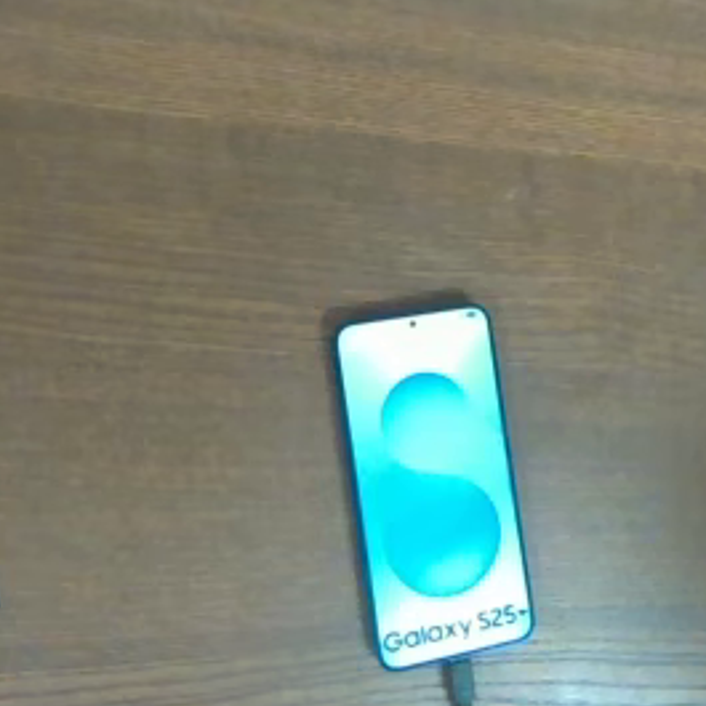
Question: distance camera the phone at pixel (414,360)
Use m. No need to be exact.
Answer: roughly 0.40 m

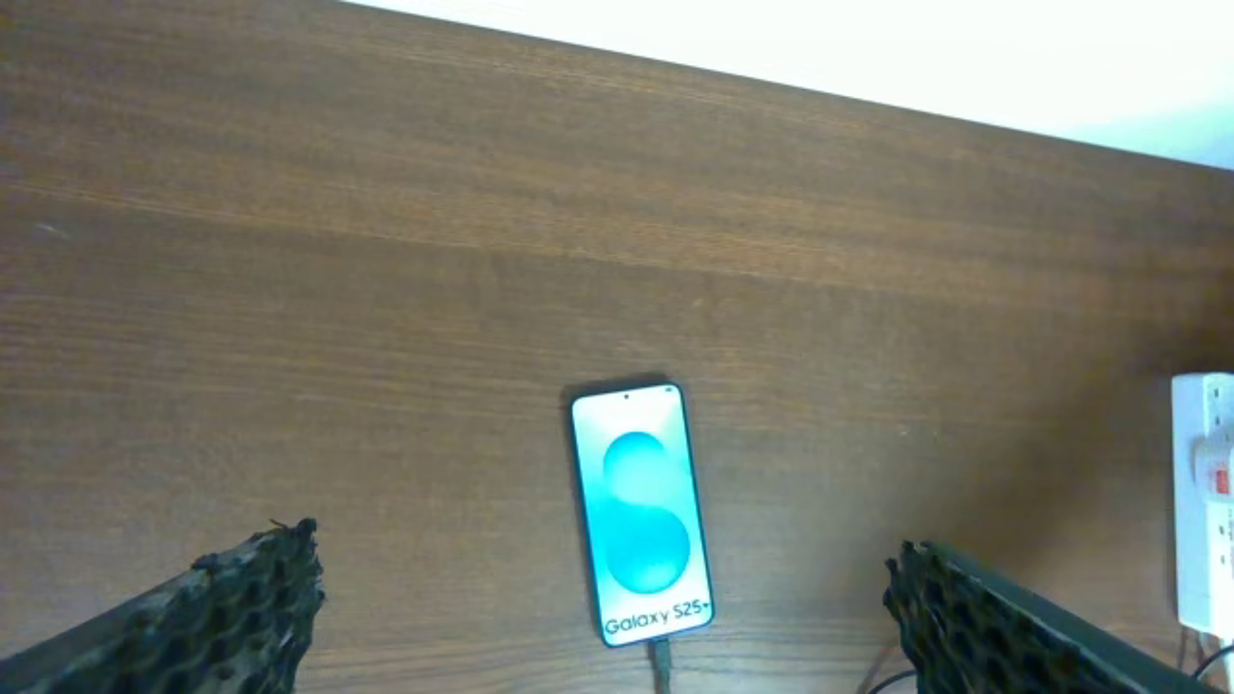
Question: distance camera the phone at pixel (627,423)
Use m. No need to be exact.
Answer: roughly 0.40 m

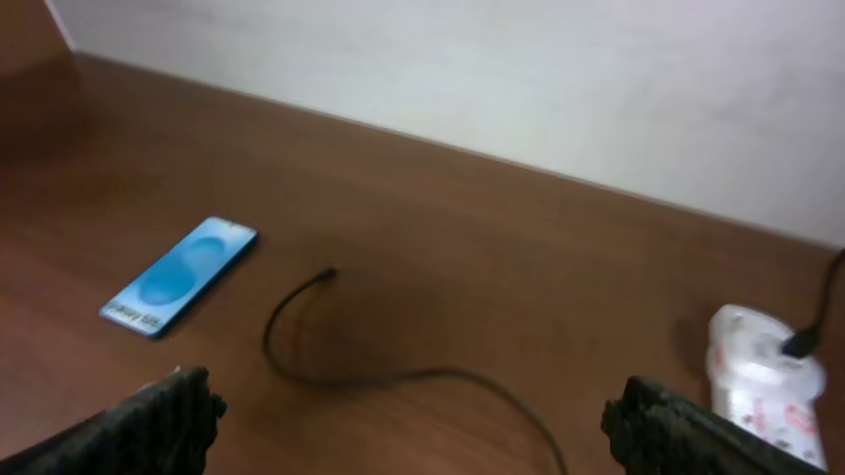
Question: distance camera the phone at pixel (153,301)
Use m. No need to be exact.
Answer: roughly 0.43 m

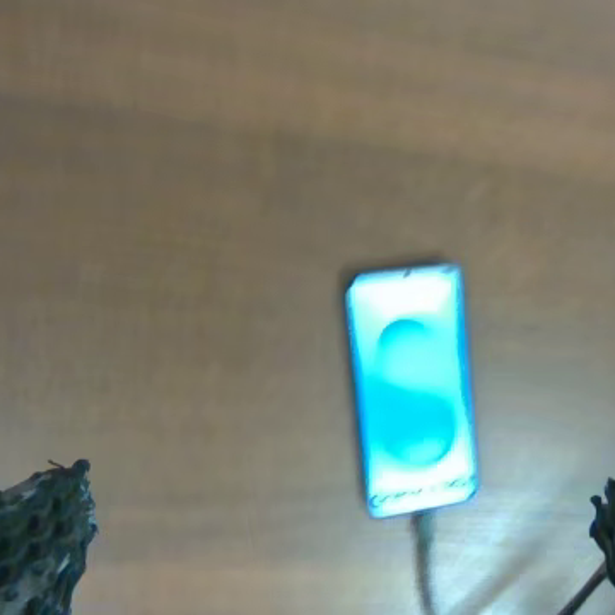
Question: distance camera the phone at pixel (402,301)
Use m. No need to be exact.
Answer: roughly 0.36 m

